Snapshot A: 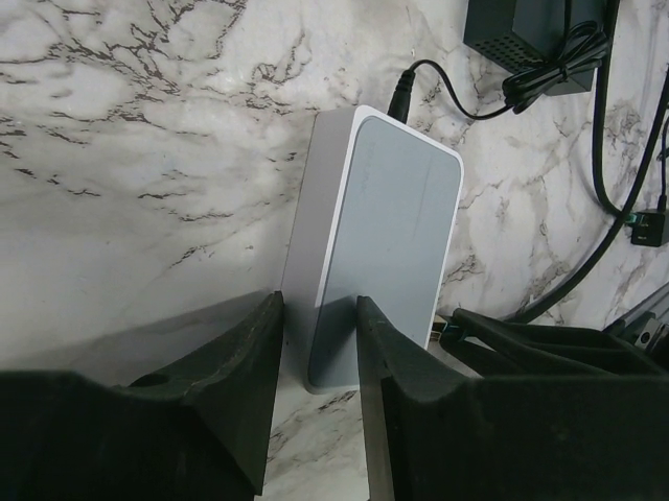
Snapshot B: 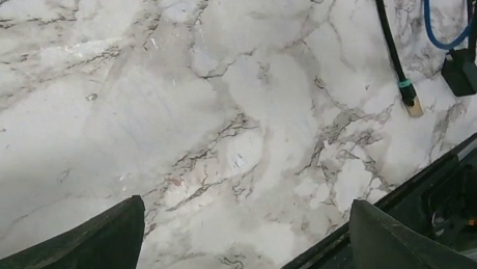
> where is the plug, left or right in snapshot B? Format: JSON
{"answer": "right"}
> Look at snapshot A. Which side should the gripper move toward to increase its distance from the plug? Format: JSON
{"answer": "left"}
